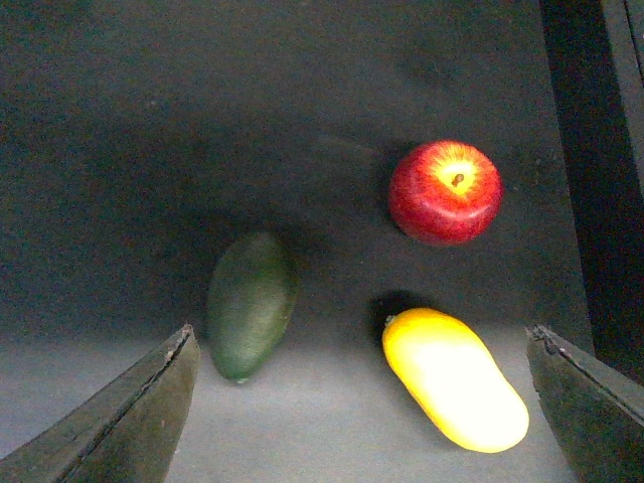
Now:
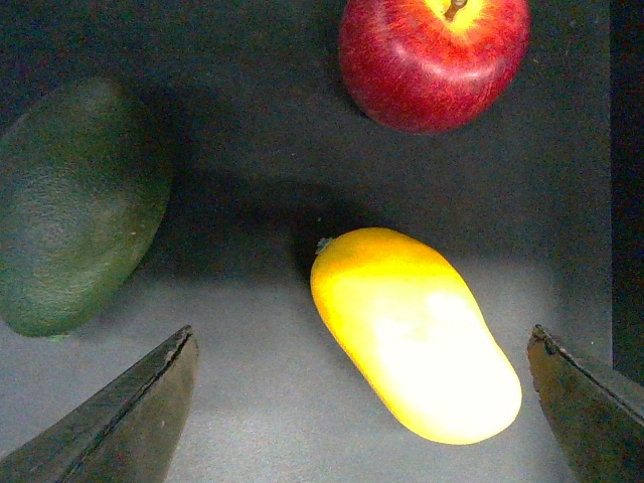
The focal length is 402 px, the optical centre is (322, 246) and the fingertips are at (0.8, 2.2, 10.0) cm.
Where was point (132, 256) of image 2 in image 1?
[282, 331]
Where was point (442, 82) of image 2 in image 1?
[454, 221]
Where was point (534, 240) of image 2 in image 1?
[529, 310]
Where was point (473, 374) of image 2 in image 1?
[492, 399]
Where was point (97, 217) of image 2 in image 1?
[270, 308]
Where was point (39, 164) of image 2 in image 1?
[238, 281]
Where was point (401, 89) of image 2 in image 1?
[431, 226]
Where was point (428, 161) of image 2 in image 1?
[451, 263]
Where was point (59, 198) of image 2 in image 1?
[250, 299]
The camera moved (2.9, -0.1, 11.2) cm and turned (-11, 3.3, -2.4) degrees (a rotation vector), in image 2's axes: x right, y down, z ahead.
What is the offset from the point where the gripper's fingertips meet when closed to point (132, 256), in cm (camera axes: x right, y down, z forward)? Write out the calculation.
Match in image 1: (282, 331)
Lens distortion: small
With the camera's turn undone = (282, 331) rotated by (11, -3.3, 2.4) degrees = (258, 251)
Disparity in x = 258 − 132 = 126 px
Pixels from centre = 258 − 322 = -64 px
Depth = (focal length × move right − pixels from centre × move ahead) / disparity = (402 × 2.9 − (-64) × 11.2) / 126 = (1165.8 − (-716.8)) / 126 = 1882.6 / 126 = 14.9 cm
Right of the camera = (x − centre x) × depth / focal length = (132 − 322) × 14.9 / 402 = -7.0 cm
Down from the camera = (y − centre y) × depth / focal length = (256 − 246) × 14.9 / 402 = 0.4 cm
Offset = (right, down, depth) − fingertips = (-7.0, 0.4, 14.9) − (0.8, 2.2, 10.0) = (-7.8, -1.8, 4.9) cm
If I closed now, would that point be between the fingertips? no
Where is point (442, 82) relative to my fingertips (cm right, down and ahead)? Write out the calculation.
Match in image 1: (454, 221)
Lens distortion: small
With the camera's turn undone = (454, 221) rotated by (11, -3.3, 2.4) degrees = (435, 148)
Disparity in y = 148 − 82 = 66 px
Pixels from centre = 148 − 246 = -98 px
Depth = (focal length × move down − pixels from centre × move ahead) / disparity = (402 × (-0.1) − (-98) × 11.2) / 66 = (-40.2 − (-1097.6)) / 66 = 1057.4 / 66 = 16.0 cm
Right of the camera = (x − centre x) × depth / focal length = (442 − 322) × 16.0 / 402 = 4.8 cm
Down from the camera = (y − centre y) × depth / focal length = (82 − 246) × 16.0 / 402 = -6.5 cm
Offset = (right, down, depth) − fingertips = (4.8, -6.5, 16.0) − (0.8, 2.2, 10.0) = (4.0, -8.7, 6.0) cm
If I closed now, would that point be between the fingertips? no
